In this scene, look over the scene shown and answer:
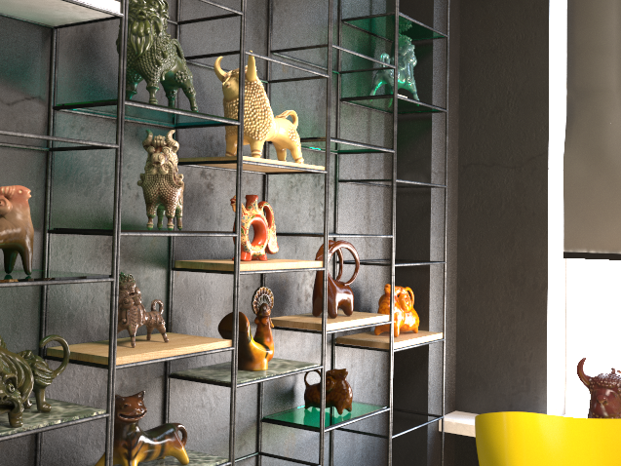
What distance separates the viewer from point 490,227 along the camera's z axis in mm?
4065

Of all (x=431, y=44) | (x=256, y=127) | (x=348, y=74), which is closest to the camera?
(x=256, y=127)

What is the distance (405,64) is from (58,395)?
6.82 ft

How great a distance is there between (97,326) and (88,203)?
355 mm

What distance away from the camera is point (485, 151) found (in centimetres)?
408

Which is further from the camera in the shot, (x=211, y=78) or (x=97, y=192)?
(x=211, y=78)

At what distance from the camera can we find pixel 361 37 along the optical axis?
372 centimetres

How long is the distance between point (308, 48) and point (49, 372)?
4.97ft

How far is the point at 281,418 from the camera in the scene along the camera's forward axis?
315cm

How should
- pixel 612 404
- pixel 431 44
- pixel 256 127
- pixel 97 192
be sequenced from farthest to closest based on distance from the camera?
pixel 431 44, pixel 612 404, pixel 256 127, pixel 97 192

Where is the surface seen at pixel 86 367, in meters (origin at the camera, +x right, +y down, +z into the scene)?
(-0.64, 0.38, 2.46)

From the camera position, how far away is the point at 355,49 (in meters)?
3.68

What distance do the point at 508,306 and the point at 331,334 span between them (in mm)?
942

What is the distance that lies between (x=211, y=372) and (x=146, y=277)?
378mm

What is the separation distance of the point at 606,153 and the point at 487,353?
3.48 feet

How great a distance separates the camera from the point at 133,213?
8.51 ft

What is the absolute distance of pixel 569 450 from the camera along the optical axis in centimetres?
256

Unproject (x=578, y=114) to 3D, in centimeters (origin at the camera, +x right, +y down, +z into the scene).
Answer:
(119, -53, 385)

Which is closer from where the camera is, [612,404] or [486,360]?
[612,404]

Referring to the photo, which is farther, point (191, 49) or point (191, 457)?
point (191, 49)

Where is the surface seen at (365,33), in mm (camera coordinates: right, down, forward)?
(240, -876, 3749)

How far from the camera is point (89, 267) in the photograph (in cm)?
245

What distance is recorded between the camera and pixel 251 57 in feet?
8.82
